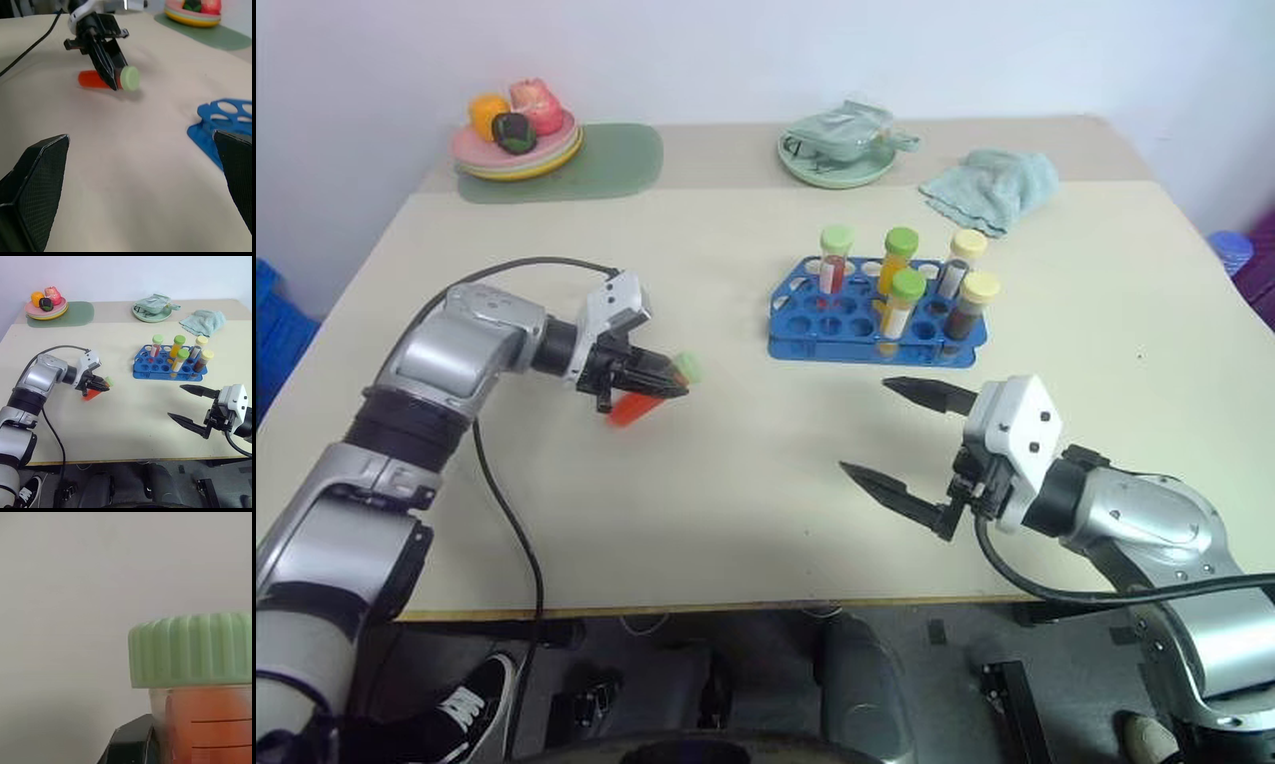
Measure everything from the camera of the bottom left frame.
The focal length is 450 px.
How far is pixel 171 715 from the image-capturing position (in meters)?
0.082

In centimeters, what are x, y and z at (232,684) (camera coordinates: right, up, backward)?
(1.8, -0.8, -7.6)

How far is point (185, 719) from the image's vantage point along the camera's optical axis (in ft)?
0.262

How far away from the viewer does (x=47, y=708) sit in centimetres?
12.4

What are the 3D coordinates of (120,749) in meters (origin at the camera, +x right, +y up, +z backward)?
(-0.001, -0.020, -0.079)

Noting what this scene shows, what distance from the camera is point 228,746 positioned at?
0.249 ft

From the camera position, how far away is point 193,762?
3.08 inches

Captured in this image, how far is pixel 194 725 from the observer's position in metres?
0.079

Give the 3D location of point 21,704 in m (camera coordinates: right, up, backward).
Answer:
(-0.028, -0.018, -0.124)

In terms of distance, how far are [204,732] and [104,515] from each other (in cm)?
10.0

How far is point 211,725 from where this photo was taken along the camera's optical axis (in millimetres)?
77

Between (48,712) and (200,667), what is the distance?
0.061 metres

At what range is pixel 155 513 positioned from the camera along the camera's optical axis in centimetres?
16.0

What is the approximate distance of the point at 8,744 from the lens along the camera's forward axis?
0.119 metres
